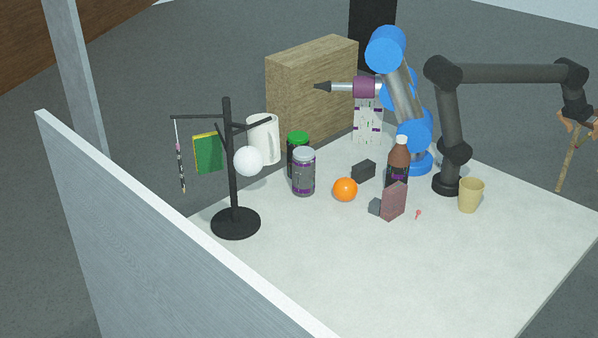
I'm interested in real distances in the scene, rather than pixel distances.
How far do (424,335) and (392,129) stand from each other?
0.899 metres

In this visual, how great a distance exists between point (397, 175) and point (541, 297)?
469 millimetres

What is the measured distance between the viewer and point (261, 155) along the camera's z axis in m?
1.152

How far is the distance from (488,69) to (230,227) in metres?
0.781

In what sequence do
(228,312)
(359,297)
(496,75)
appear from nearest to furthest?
(228,312), (359,297), (496,75)

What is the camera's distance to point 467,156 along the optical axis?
147.5 centimetres

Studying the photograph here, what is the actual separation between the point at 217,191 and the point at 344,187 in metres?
1.583

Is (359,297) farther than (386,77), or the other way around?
(386,77)

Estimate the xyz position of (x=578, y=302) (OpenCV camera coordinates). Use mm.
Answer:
(1198, 573, 2281)

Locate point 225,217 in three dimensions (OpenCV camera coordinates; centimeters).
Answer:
(-19.9, 13.0, 143.4)

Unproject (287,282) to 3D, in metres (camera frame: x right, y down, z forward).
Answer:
(-0.027, 0.268, 1.251)

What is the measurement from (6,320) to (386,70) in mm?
1844

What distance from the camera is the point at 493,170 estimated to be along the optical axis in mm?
1653

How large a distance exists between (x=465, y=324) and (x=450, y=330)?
4.0 cm

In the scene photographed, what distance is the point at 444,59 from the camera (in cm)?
133.0

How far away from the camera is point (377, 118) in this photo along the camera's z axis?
1728mm

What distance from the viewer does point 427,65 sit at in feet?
4.417

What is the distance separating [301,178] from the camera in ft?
4.889

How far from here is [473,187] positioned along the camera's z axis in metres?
1.480

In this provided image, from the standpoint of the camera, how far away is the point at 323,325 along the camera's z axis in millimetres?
608

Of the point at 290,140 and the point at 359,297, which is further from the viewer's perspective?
the point at 290,140

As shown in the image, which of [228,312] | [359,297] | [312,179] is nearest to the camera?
[228,312]
